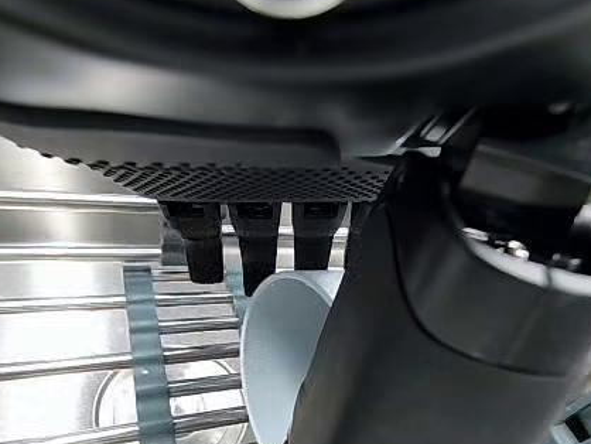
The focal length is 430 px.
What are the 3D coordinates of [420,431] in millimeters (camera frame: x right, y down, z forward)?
(18, 30, 59)

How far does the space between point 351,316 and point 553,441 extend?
0.727 feet

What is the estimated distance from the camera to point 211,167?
0.08 meters

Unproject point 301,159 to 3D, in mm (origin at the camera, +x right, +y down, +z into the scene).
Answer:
(1, -9, 68)

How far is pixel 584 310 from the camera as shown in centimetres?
4.8

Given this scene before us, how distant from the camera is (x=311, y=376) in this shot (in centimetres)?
7.7

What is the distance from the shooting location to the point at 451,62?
0.160 ft

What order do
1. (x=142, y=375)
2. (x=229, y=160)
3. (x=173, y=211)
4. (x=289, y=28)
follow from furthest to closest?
(x=142, y=375) → (x=173, y=211) → (x=229, y=160) → (x=289, y=28)

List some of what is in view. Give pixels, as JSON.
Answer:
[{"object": "cup", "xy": [291, 347]}]

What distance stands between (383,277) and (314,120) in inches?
0.88

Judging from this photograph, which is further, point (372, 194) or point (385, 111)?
point (372, 194)

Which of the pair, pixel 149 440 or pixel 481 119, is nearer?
pixel 481 119

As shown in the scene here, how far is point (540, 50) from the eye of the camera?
0.05m

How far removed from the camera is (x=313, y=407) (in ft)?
0.24

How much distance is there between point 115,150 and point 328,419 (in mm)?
55

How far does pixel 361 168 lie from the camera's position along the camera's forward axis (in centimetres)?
7.9

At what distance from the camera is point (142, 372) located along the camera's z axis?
7.39 inches
